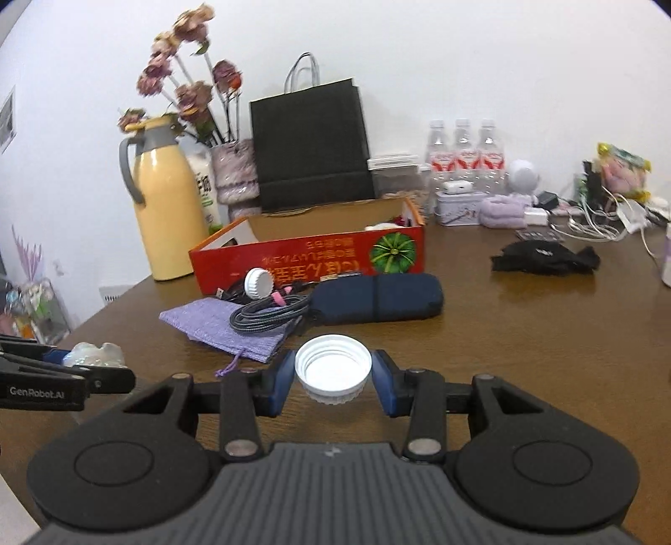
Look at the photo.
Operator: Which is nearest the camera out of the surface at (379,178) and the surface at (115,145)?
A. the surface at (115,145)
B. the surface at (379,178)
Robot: B
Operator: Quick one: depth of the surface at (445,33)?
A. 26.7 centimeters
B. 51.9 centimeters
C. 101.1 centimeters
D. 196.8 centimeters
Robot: B
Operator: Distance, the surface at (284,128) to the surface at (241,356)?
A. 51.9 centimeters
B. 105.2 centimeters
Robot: A
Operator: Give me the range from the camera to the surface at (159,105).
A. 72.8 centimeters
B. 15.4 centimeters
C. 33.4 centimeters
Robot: A
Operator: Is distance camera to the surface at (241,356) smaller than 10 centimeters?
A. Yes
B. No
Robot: B
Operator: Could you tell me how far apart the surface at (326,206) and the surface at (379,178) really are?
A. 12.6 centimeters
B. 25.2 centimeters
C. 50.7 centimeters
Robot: A
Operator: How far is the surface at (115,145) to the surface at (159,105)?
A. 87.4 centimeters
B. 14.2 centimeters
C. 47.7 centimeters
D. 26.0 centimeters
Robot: D
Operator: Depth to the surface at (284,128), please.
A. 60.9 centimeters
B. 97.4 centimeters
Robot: A
